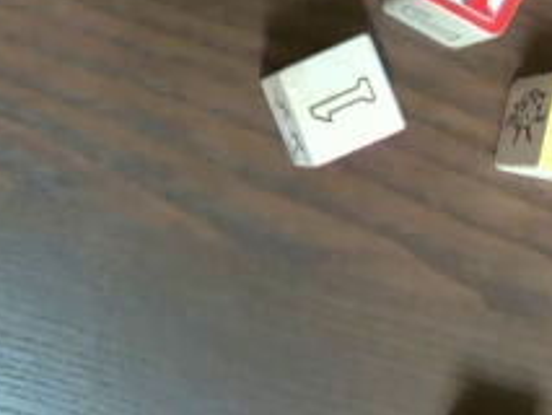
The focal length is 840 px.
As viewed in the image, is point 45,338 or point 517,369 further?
point 517,369

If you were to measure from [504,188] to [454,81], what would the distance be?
3.9 cm

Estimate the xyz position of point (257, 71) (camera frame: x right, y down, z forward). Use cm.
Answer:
(-0.7, -4.4, 28.1)

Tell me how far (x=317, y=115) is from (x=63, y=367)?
11.6 centimetres

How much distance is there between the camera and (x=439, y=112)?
11.53 inches

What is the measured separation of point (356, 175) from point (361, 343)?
56 millimetres

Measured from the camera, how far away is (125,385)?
27.9 centimetres

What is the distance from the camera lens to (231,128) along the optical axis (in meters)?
0.28

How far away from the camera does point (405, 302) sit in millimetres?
295

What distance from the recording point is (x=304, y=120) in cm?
25.4

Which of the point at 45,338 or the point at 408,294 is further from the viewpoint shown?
the point at 408,294

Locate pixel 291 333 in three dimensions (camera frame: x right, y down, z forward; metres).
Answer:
(0.004, 0.042, 0.289)

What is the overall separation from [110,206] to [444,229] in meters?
0.11

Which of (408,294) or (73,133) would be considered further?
(408,294)

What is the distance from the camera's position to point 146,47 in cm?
27.3

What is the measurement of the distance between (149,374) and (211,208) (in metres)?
0.06

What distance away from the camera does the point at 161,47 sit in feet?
0.90

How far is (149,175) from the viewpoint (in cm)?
27.6

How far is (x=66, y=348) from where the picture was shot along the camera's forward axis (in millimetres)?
274

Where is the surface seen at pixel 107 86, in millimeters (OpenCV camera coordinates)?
(-55, -39, 271)

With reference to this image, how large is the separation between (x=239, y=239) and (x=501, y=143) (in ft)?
0.29
